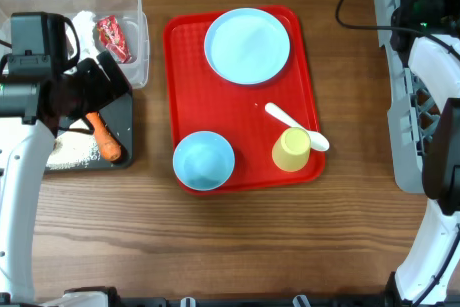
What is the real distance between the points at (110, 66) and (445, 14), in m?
0.58
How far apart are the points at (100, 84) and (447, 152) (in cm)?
46.0
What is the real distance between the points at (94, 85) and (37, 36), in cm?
13.7
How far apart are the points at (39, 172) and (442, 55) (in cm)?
52.9
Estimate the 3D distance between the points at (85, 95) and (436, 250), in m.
0.51
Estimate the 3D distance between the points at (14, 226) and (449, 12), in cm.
75.7
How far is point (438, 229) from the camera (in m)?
0.58
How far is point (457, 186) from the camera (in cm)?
52.7
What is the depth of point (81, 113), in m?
0.65
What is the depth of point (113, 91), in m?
0.65
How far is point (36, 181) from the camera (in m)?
0.47
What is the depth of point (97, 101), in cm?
65.0
